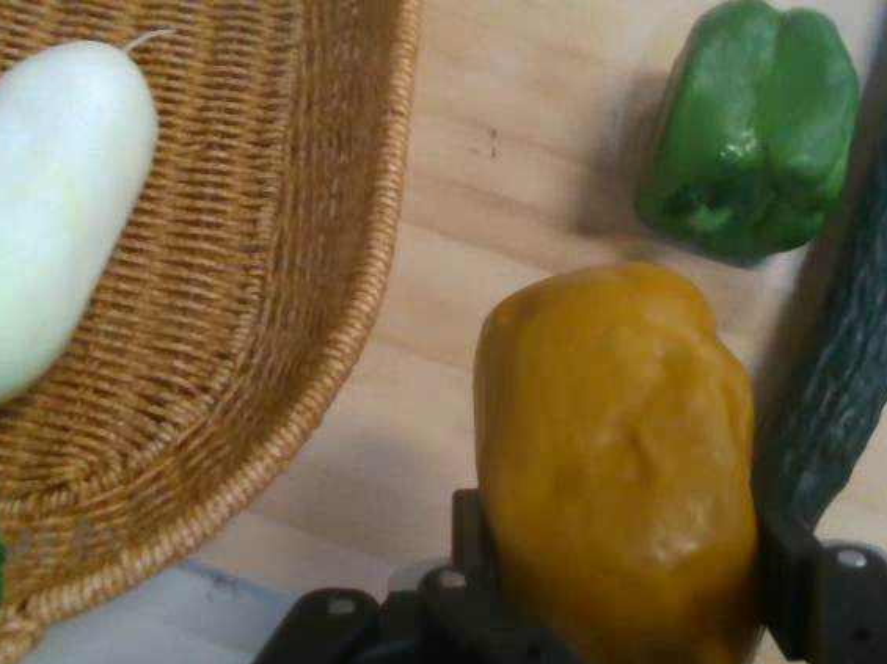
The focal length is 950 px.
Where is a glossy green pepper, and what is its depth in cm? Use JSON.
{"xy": [748, 160], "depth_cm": 30.9}
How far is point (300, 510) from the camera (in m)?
0.320
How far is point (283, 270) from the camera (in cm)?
33.5
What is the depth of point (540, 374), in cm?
16.3
